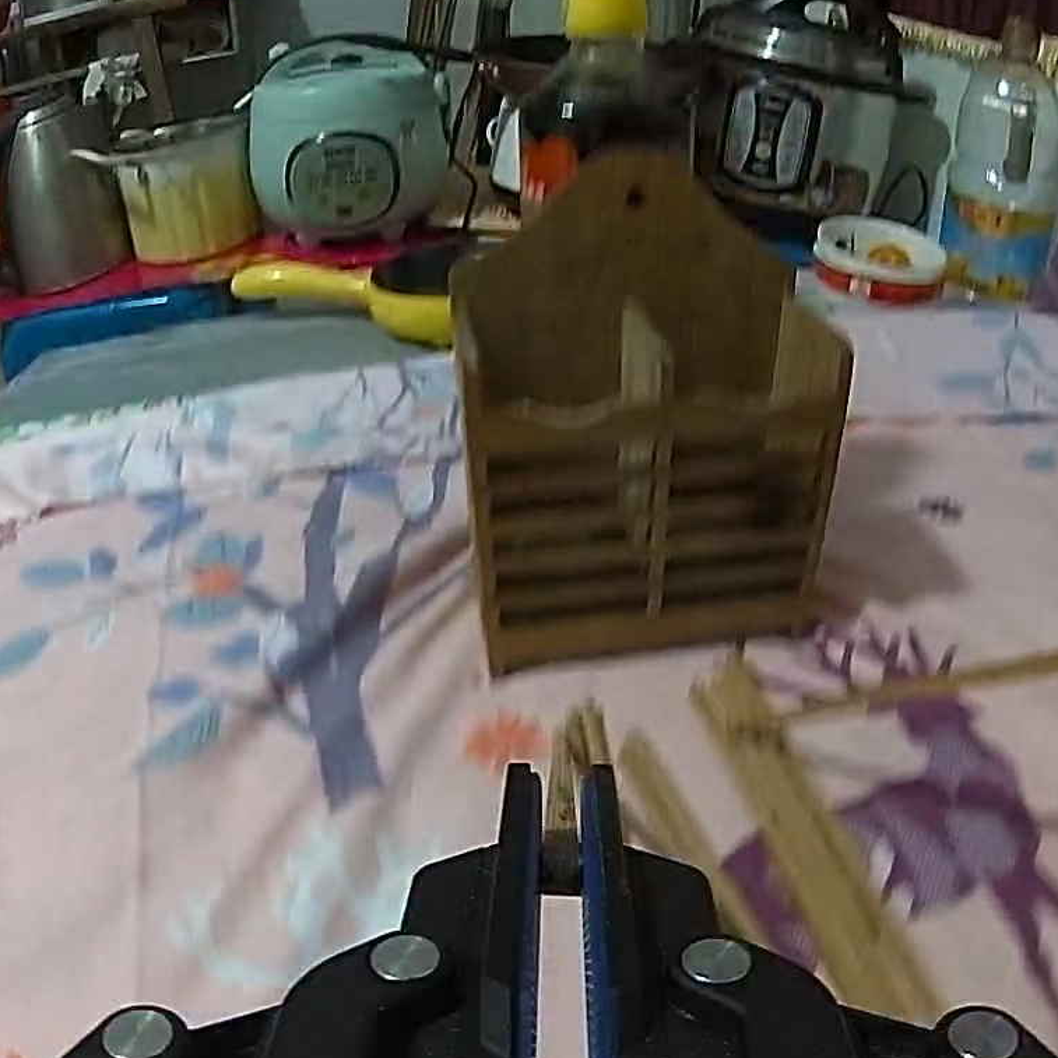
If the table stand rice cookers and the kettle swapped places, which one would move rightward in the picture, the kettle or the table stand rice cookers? the kettle
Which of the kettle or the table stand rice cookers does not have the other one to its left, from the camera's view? the kettle
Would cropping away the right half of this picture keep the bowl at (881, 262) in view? no
